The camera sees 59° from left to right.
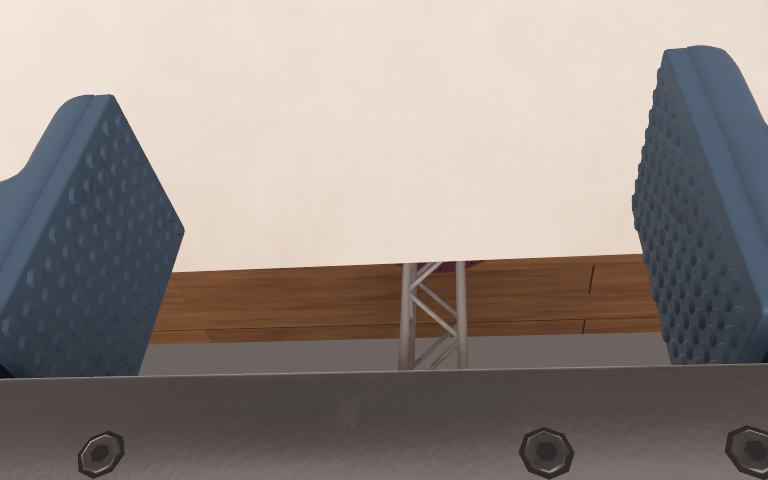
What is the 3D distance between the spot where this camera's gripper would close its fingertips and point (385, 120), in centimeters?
37.0

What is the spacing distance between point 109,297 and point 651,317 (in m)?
2.073

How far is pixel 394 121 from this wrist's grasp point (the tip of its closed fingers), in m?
0.371

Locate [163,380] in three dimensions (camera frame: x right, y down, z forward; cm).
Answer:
(-2.3, 1.5, 7.2)

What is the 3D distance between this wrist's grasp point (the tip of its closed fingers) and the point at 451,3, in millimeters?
321

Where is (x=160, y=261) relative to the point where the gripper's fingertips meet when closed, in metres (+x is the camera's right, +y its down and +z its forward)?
(-0.046, 0.021, 0.006)

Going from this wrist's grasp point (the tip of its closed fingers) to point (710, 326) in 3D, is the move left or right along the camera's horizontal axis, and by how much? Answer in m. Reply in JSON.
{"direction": "right", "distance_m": 0.044}

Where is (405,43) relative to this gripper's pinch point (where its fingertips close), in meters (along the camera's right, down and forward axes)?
(0.013, -0.112, 0.314)

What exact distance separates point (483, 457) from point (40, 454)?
0.044 meters

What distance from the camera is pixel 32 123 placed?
51.5cm

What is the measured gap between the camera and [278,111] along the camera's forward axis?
49.3cm

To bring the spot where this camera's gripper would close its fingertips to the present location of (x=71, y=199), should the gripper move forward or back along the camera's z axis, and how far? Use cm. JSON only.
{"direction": "back", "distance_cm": 2.2}

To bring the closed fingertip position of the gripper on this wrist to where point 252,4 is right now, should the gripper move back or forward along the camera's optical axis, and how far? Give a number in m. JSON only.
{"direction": "forward", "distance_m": 0.298}

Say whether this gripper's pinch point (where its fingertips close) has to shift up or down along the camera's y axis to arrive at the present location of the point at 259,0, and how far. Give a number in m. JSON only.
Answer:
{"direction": "up", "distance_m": 0.134}

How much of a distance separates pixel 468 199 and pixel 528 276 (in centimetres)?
138.0

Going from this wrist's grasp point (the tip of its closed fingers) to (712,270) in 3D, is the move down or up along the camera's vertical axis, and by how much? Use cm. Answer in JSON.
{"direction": "down", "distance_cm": 2.1}

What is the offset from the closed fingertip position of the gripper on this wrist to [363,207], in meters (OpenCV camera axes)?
(-0.018, -0.010, 0.436)

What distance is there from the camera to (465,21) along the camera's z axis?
1.409 ft

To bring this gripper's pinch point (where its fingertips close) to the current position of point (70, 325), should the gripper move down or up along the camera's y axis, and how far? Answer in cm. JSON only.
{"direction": "down", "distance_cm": 3.0}

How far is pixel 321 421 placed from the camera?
66mm
